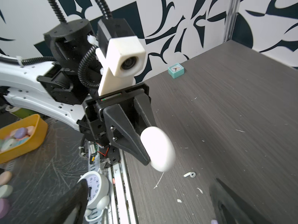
**What's the camera's distance to the surface at (124, 94) in inches? Answer in a sentence.**
From the viewpoint of this photo, the surface at (124, 94) is 7 inches away.

**How far is the surface at (124, 94) located from the yellow bin at (14, 139) in inches? Answer in a sentence.**
In the real scene, the surface at (124, 94) and the yellow bin at (14, 139) are separated by 27 inches, point to point.

**please estimate depth for the yellow bin at (14, 139)
Measure in inches. Answer in a sentence.**
The yellow bin at (14, 139) lies at roughly 22 inches from the camera.

**The surface at (11, 165) is how far from the camera in inches? Answer in a sentence.**
In camera coordinates, the surface at (11, 165) has a depth of 21 inches.

